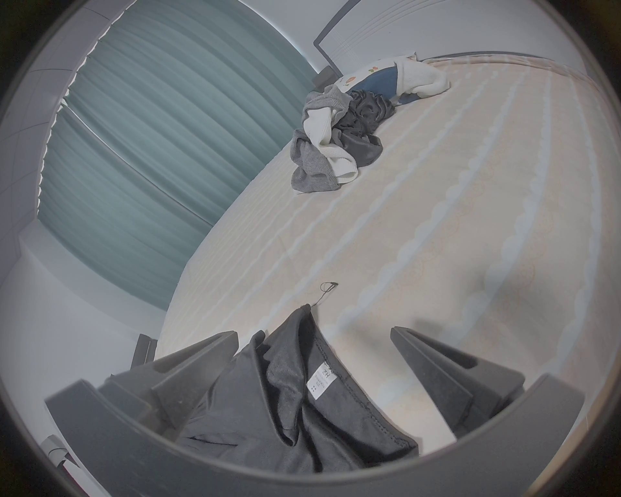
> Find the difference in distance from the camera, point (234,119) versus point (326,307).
Roughly 917 millimeters.
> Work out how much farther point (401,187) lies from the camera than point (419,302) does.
About 73 millimeters further away.
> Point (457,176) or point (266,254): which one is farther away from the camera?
Point (266,254) is the more distant one.
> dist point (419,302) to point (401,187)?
The distance is about 144 millimeters.
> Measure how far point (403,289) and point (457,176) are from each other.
They're about 145 millimeters apart.
